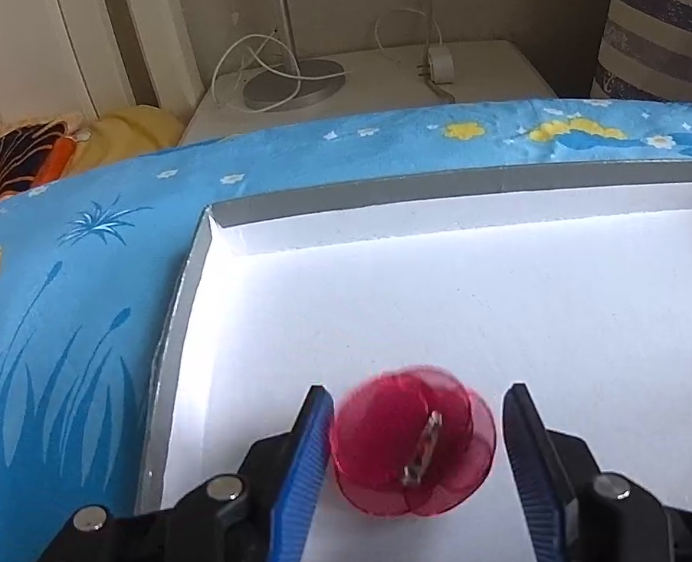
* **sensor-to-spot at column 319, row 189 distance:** 7 inches.
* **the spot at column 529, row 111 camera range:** 10 inches.
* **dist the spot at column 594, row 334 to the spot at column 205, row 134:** 22 inches.
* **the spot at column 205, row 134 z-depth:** 24 inches.
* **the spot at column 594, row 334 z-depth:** 6 inches.
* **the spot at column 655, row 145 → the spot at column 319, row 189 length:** 8 inches.
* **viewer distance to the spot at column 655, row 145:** 9 inches.
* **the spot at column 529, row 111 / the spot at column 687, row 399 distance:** 8 inches.
